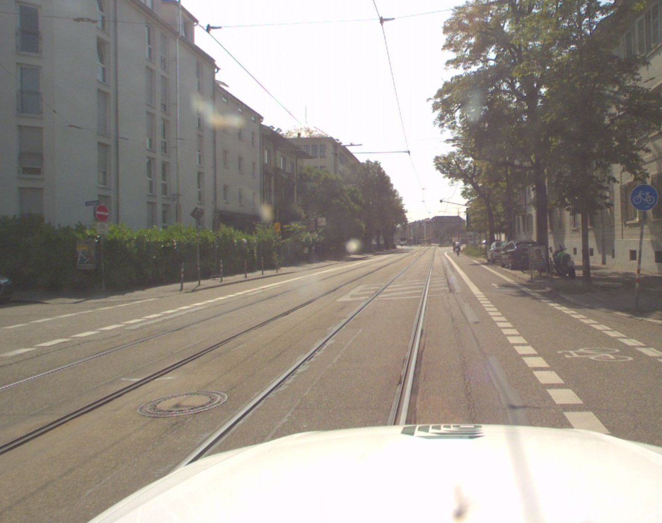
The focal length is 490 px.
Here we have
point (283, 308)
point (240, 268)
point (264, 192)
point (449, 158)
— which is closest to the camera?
point (283, 308)

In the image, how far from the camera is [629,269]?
1909cm

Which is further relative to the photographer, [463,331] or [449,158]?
[449,158]

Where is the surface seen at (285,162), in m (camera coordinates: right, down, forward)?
(-4.53, -11.23, 58.48)

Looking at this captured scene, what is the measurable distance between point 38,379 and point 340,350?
3644 millimetres

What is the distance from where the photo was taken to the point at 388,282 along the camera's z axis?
62.7 feet

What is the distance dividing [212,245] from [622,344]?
2221cm

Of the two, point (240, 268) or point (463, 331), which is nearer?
point (463, 331)

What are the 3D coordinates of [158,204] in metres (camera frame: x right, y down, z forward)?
(-10.13, -3.58, 33.40)

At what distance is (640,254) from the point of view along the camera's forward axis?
60.7 feet

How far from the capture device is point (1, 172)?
80.5 ft

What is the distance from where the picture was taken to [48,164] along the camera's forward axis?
25.1m

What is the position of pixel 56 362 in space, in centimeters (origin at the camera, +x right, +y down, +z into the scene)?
(-364, 135, 789)

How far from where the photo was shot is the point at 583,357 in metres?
6.02

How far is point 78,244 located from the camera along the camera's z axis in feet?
64.5

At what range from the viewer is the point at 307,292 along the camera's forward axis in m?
16.4

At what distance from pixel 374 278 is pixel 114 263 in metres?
9.54

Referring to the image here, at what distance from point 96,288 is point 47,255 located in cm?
260

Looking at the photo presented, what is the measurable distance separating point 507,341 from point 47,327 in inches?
374

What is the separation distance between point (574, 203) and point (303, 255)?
98.5ft

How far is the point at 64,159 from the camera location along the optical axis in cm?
2582

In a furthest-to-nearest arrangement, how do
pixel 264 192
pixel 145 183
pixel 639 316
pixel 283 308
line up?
pixel 264 192 > pixel 145 183 > pixel 283 308 > pixel 639 316

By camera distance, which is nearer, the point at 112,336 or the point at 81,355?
the point at 81,355
